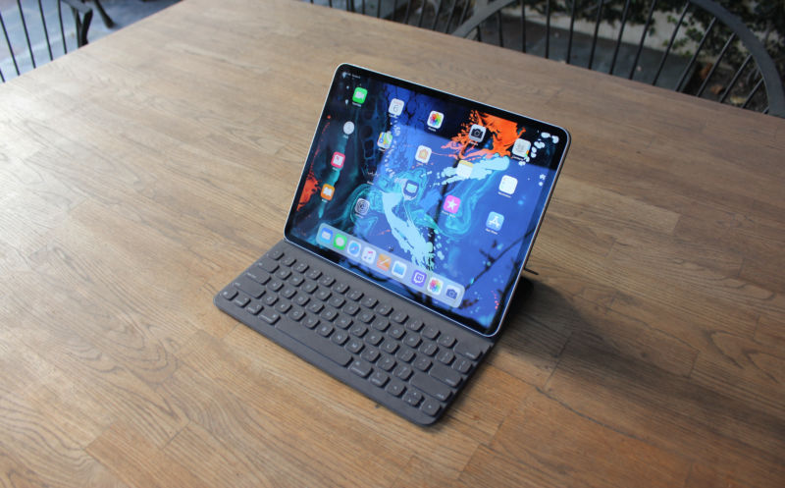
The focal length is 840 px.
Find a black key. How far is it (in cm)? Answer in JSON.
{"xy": [315, 342], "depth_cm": 88.4}
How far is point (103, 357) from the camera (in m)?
0.888
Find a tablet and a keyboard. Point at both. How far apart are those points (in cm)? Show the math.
Tablet: at (426, 192), depth ~ 90.2 cm
Keyboard: at (356, 331), depth ~ 89.0 cm
Offset in the image plane ~ 16.5 cm
Depth offset = 90.2 - 89.0 = 1.2 cm
Straight-line distance = sqrt(offset in the image plane**2 + depth offset**2) = sqrt(16.5**2 + 1.2**2) = 16.5 cm
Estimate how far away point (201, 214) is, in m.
1.069
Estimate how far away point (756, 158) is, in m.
1.123
